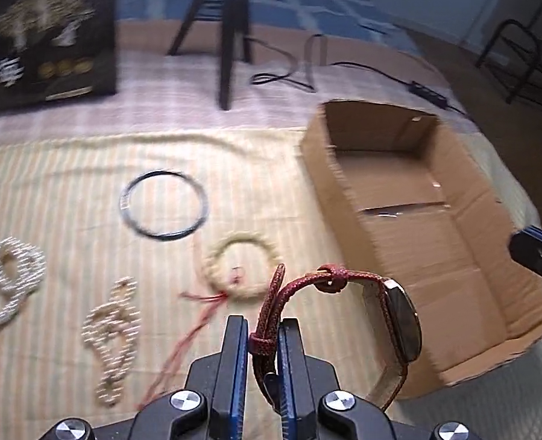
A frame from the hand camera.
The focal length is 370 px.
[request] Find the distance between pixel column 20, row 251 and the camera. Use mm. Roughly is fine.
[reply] 239
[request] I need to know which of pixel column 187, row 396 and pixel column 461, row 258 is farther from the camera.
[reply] pixel column 461, row 258
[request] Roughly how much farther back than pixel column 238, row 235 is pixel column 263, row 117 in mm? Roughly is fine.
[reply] 100
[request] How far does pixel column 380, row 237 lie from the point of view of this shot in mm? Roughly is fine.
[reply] 329
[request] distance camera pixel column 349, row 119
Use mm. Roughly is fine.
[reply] 353
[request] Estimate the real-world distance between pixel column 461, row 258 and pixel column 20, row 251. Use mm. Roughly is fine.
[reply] 400
